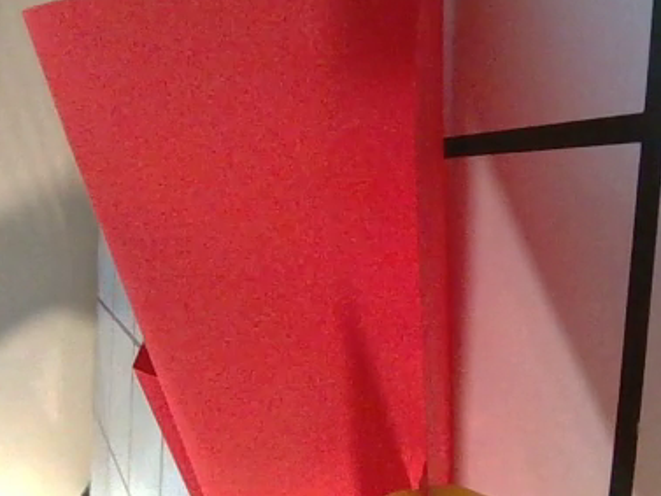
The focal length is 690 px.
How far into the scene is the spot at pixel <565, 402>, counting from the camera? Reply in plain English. Seen from the camera, the spot at pixel <565, 402> lies at a depth of 10 cm.
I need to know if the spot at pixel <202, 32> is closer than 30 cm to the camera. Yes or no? yes
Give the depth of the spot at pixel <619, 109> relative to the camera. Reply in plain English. The estimated depth of the spot at pixel <619, 109> from the camera is 9 cm.
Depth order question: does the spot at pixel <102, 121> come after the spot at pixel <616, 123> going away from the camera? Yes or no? yes
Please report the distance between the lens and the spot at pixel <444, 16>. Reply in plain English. The spot at pixel <444, 16> sits 13 cm from the camera.
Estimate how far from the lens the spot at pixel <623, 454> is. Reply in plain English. The estimated depth of the spot at pixel <623, 454> from the camera is 9 cm.
